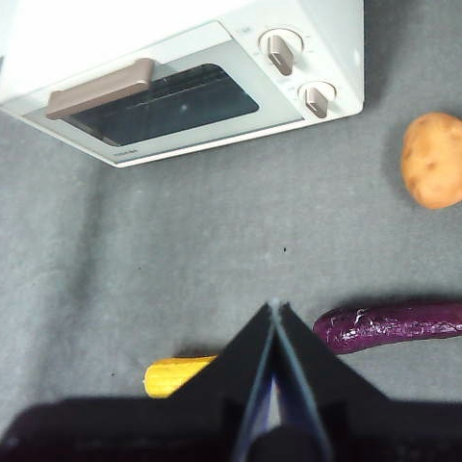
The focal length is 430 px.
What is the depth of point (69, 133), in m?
0.534
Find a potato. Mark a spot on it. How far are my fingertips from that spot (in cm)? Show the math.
Where the fingertips would meet: pixel (278, 313), depth ≈ 13.4 cm
Potato: pixel (439, 151), depth ≈ 37.7 cm
Forward = object depth − fingertip depth = 37.7 − 13.4 = 24.3 cm
Right of the fingertips ≈ 13.9 cm
Down from the fingertips ≈ -9.4 cm
Straight-line distance = √(forward² + right² + down²) = √(24.3² + 13.9² + (-9.4)²) = 29.5 cm
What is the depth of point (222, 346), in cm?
48.8
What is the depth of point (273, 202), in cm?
51.0
